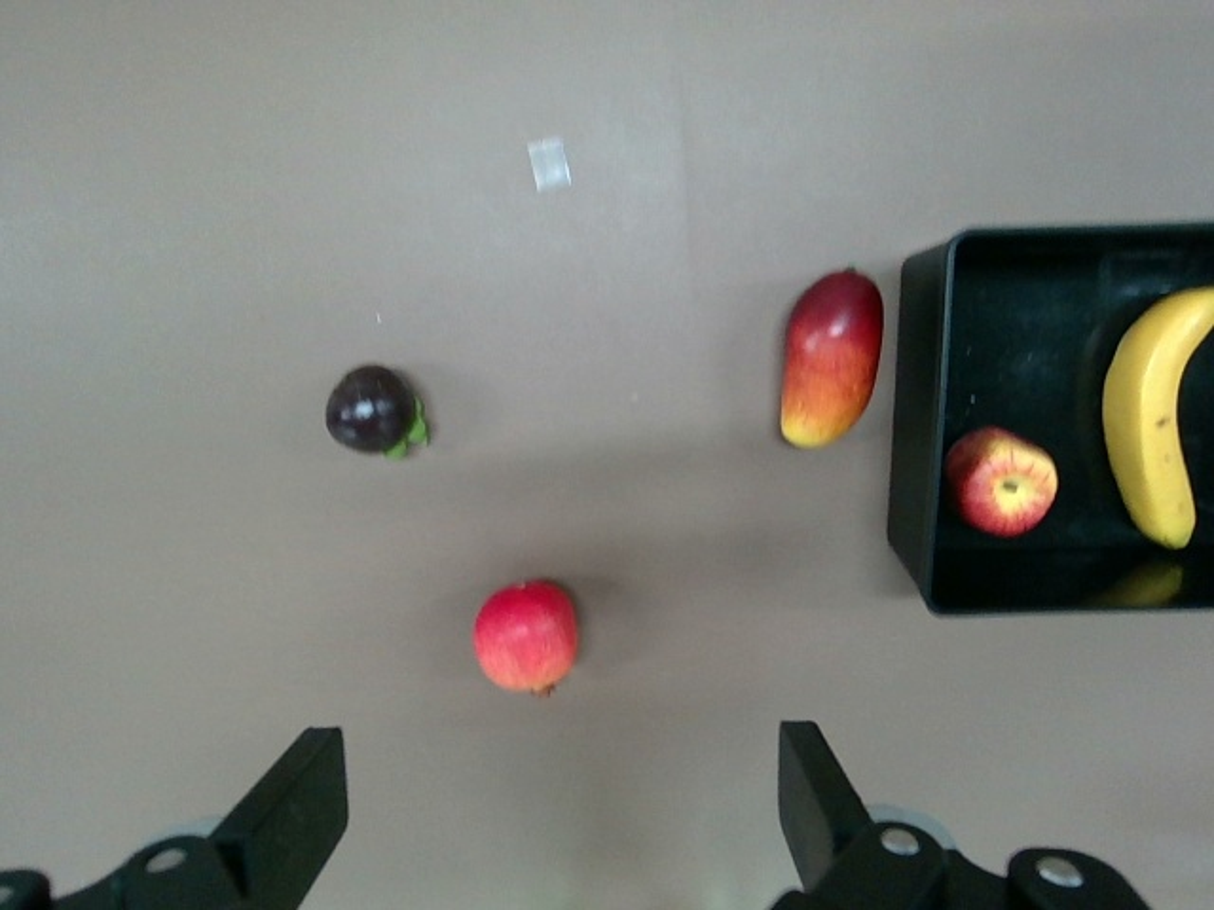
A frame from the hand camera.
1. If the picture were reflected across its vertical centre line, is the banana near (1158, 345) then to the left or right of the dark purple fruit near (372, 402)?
left
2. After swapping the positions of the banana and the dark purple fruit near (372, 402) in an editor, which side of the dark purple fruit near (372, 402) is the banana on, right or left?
left
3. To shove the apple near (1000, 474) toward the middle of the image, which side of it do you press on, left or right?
right
